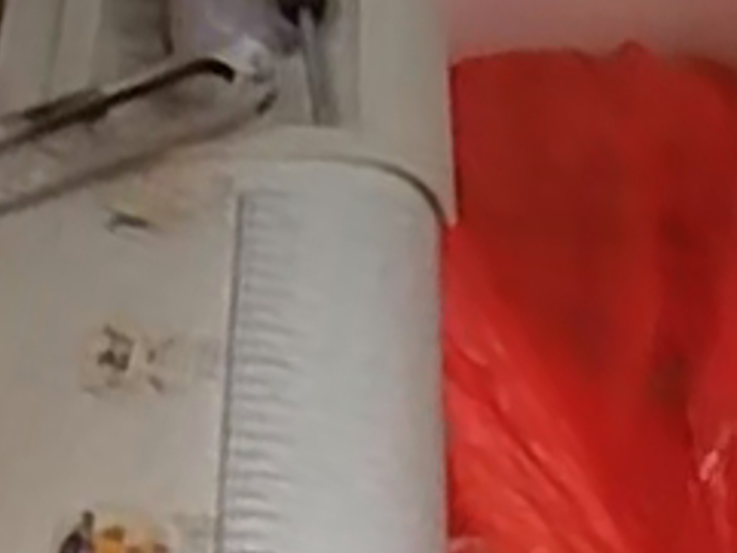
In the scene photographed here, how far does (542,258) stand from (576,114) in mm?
121

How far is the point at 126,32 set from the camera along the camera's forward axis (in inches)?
20.21

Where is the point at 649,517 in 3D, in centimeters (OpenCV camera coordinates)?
(13.3, 11.5, 90.6)

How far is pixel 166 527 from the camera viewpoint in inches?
15.77

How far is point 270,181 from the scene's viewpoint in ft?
1.515

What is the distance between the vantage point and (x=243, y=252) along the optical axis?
17.78 inches

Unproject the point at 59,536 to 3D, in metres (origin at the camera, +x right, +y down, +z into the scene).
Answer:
(-0.064, 0.054, 0.397)

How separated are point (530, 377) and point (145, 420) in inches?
22.36

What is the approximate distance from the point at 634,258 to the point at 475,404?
150mm

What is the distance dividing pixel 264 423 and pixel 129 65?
0.130m

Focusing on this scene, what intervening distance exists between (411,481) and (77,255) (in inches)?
3.78

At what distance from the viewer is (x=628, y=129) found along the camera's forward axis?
3.666 ft

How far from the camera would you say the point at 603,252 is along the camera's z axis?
1.053 m

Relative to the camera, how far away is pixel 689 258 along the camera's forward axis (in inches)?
41.53

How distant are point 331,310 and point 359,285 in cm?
1.0

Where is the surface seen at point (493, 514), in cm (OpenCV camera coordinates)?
(6.0, 11.4, 91.9)

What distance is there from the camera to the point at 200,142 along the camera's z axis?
0.470 m

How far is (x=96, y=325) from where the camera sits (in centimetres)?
43.3
